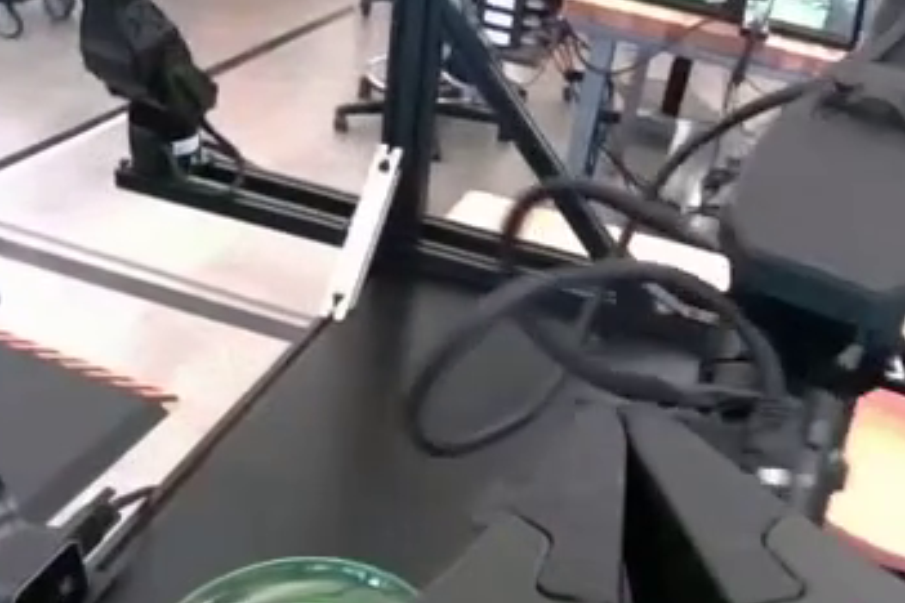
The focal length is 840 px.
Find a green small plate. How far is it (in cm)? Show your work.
Location: (290, 586)
Edges: (204, 586), (411, 586)
Span in the image = 411 − 204 = 207 px
Actual span ≈ 10.5 cm
Distance from the camera = focal length × actual span / span in the image = 840 × 10.5 / 207 = 42.6 cm
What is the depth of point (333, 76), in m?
3.505
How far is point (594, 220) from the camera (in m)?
0.697
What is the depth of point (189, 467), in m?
0.502
